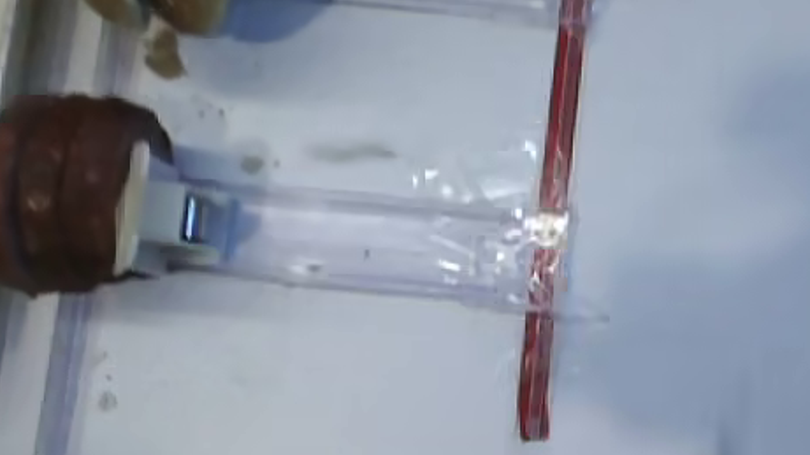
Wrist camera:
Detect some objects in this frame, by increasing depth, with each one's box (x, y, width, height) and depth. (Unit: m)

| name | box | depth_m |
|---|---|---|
| brown round object | [18, 95, 75, 197] | 0.253 |
| brown round object | [60, 98, 112, 192] | 0.256 |
| clear plastic strip | [179, 183, 390, 130] | 0.310 |

